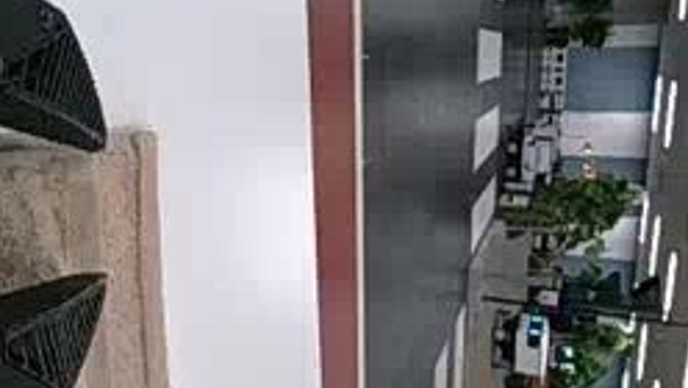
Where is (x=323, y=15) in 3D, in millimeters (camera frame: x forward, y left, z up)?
(2493, 90, 736)

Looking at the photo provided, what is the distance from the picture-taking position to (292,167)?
0.39 m

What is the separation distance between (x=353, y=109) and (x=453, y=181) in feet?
8.78

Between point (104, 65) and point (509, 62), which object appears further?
point (509, 62)

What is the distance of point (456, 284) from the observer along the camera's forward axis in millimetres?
5897

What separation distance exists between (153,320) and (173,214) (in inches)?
1.97

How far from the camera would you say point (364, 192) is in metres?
3.16

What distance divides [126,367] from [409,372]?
4.33m

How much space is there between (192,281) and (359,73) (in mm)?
2751

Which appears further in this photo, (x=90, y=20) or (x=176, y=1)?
(x=176, y=1)

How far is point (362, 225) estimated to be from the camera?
10.366 ft

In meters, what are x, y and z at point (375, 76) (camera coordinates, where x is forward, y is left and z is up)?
(3.228, -0.164, 0.625)

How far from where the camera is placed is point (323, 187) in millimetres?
2607

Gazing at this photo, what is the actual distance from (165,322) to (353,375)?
3031 millimetres

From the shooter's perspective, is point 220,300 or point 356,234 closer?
point 220,300

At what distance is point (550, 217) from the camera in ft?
27.75

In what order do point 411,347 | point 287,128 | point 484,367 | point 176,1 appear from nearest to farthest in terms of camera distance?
1. point 176,1
2. point 287,128
3. point 411,347
4. point 484,367

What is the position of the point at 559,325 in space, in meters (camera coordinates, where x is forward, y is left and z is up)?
(12.408, -4.371, -2.701)

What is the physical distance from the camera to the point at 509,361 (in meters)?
8.40

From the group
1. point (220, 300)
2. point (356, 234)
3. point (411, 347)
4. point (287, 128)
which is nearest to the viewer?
point (220, 300)

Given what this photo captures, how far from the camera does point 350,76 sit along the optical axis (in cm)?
284.9

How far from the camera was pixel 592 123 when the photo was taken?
13.75 m

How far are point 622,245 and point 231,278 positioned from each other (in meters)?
13.70
